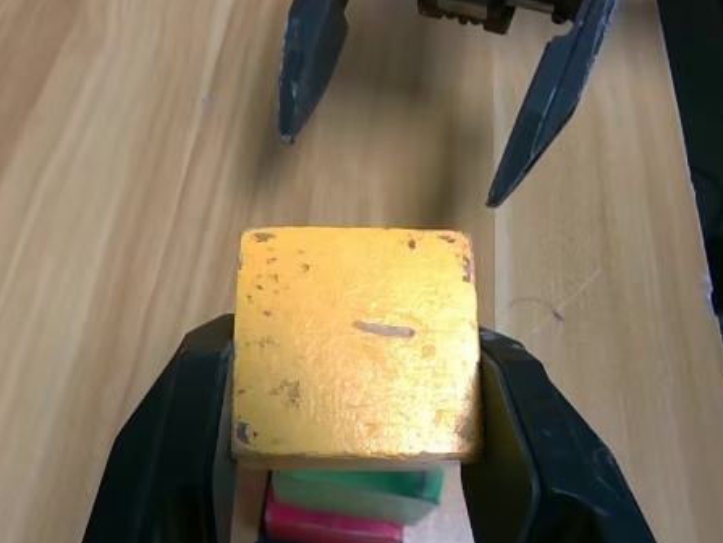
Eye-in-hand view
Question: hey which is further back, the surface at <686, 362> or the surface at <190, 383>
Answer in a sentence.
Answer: Comparing how far the surface at <686, 362> and the surface at <190, 383> are from the camera, the farther is the surface at <686, 362>.

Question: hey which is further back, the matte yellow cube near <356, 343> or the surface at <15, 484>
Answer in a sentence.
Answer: Comparing how far the matte yellow cube near <356, 343> and the surface at <15, 484> are from the camera, the farther is the surface at <15, 484>.

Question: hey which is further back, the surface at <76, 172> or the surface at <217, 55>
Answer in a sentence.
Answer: Comparing how far the surface at <76, 172> and the surface at <217, 55> are from the camera, the farther is the surface at <217, 55>.

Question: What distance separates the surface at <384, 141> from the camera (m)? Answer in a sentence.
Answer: In camera coordinates, the surface at <384, 141> has a depth of 0.303 metres.

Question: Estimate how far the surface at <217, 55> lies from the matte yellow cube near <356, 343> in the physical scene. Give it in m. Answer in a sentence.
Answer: The vector from the matte yellow cube near <356, 343> to the surface at <217, 55> has a length of 0.254 metres.

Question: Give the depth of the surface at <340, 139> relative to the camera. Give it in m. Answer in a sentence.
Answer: The surface at <340, 139> sits 0.300 metres from the camera.

